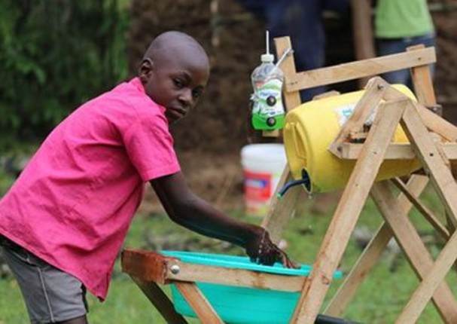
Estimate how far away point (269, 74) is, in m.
7.12
